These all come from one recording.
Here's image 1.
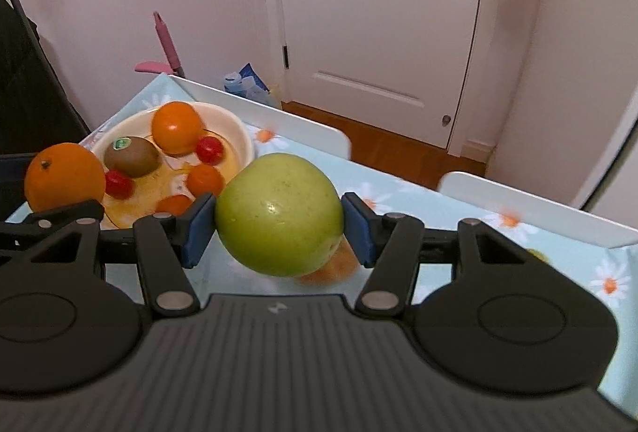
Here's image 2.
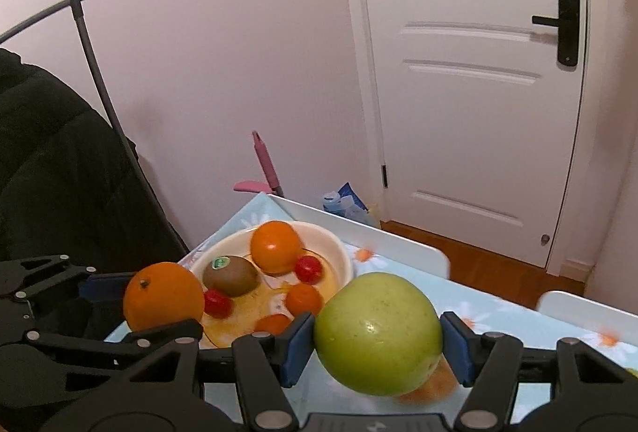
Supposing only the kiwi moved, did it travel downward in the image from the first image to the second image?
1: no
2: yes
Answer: 2
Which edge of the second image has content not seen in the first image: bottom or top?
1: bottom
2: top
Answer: 2
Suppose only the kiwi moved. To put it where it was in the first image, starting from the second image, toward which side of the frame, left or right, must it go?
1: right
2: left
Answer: 2
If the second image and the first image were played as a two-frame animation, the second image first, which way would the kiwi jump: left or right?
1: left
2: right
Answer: 1
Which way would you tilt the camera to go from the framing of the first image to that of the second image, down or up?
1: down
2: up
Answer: 2
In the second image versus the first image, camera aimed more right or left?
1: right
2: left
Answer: 2
